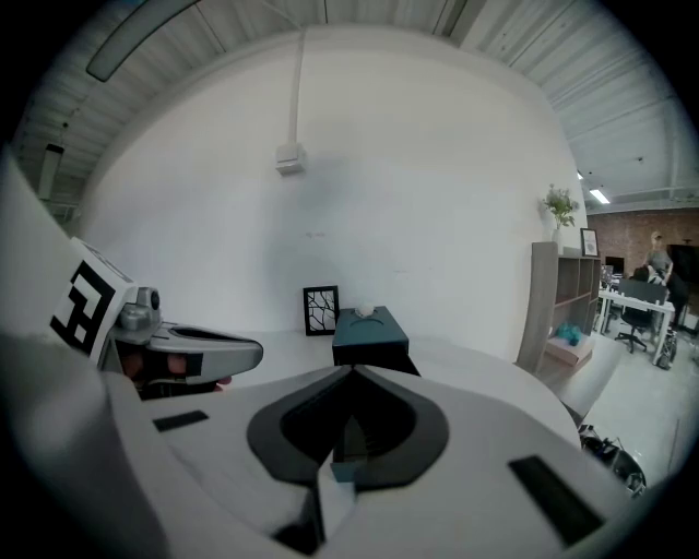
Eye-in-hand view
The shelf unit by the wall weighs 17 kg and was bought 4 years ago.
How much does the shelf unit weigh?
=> 17 kg
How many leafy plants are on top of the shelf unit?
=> One
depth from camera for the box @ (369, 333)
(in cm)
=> 34.3 centimetres.
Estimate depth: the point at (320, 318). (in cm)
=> 50.7 centimetres.
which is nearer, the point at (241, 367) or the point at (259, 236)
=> The point at (241, 367).
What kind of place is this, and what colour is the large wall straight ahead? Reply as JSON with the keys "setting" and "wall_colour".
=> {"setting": "open office or workshop", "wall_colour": "white"}
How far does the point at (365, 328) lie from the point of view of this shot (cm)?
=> 37.2 centimetres.
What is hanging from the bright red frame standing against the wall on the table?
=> The frame is black, not red, and nothing is seen hanging from it.
